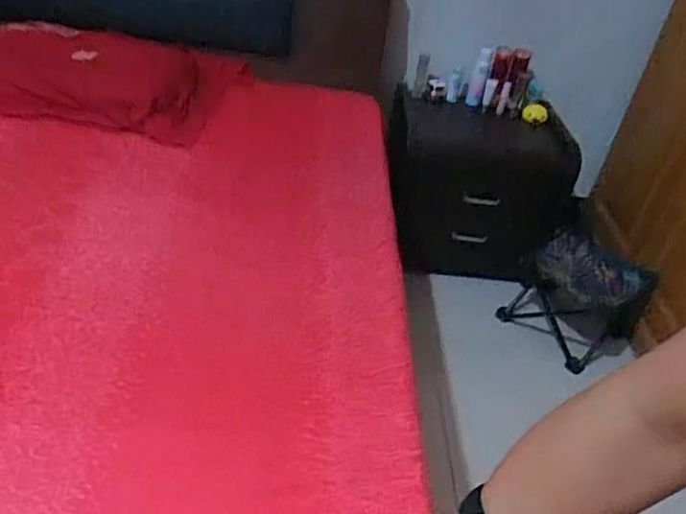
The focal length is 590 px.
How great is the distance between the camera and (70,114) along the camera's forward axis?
137.2 cm

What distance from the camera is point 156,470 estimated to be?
69.7cm

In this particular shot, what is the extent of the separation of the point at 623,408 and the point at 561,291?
4.560ft

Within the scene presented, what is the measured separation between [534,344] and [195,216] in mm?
1052

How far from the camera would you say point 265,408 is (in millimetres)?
783

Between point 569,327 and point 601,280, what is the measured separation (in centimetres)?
16.1

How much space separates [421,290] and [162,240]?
1.020 metres

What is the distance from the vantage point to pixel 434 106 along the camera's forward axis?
199.5 cm

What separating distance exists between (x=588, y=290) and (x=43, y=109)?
4.943ft

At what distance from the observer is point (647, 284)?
1684 millimetres

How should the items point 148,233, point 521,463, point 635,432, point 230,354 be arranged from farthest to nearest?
point 148,233 → point 230,354 → point 521,463 → point 635,432

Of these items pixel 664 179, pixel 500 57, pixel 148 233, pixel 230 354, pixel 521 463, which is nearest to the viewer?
pixel 521 463

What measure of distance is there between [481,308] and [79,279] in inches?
48.70

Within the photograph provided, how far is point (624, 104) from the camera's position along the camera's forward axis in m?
2.138

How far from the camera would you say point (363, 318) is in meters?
0.943

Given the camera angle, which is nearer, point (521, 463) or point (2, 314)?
point (521, 463)

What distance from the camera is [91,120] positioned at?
138.8 cm

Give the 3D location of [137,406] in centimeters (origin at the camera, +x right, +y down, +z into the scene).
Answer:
(-26.7, 19.4, 76.7)

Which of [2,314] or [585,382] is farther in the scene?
[585,382]

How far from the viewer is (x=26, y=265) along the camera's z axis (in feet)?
3.153

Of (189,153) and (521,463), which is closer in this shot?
(521,463)

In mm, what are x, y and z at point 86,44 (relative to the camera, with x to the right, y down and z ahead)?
(-639, -530, 1471)

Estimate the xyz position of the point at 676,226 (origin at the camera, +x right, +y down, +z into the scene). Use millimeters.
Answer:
(914, -83, 1614)
